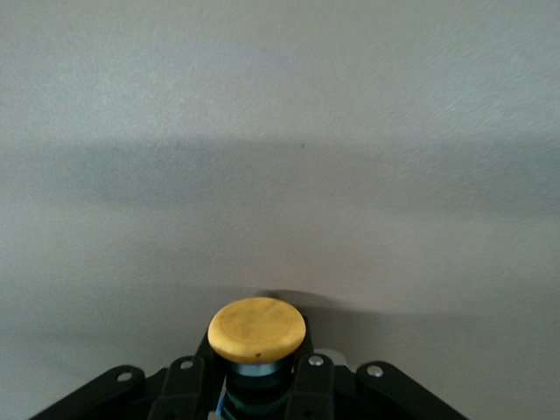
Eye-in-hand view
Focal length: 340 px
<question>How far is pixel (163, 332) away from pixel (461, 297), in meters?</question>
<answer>0.139</answer>
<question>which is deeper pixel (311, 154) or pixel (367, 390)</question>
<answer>pixel (311, 154)</answer>
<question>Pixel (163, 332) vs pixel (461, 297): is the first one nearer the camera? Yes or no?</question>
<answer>no</answer>
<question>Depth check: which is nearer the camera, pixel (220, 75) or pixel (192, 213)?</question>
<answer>pixel (220, 75)</answer>
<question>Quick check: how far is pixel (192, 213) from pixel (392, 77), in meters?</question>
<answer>0.100</answer>
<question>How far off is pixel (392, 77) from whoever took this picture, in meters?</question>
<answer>0.126</answer>
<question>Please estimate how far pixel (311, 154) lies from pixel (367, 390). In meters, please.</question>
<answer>0.088</answer>
